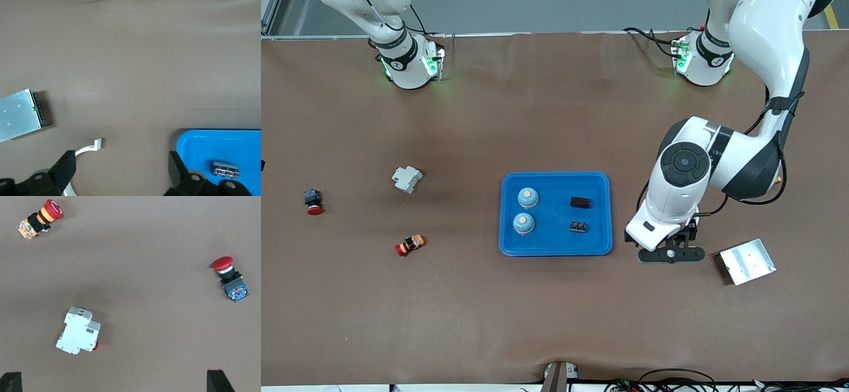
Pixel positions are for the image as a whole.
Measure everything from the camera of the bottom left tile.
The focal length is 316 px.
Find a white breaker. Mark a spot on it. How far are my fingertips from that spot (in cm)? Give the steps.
Where the fingertips would meet: pixel (114, 376), depth ≈ 16.4 cm
White breaker: pixel (78, 331), depth ≈ 57.6 cm
Forward = object depth − fingertip depth = 57.6 − 16.4 = 41.2 cm
Right of the fingertips ≈ -9.3 cm
Down from the fingertips ≈ 6.7 cm
Total distance = √(forward² + right² + down²) = √(41.2² + (-9.3)² + 6.7²) = 42.8 cm
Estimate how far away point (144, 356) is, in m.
0.624
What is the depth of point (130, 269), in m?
0.589
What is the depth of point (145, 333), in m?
0.614
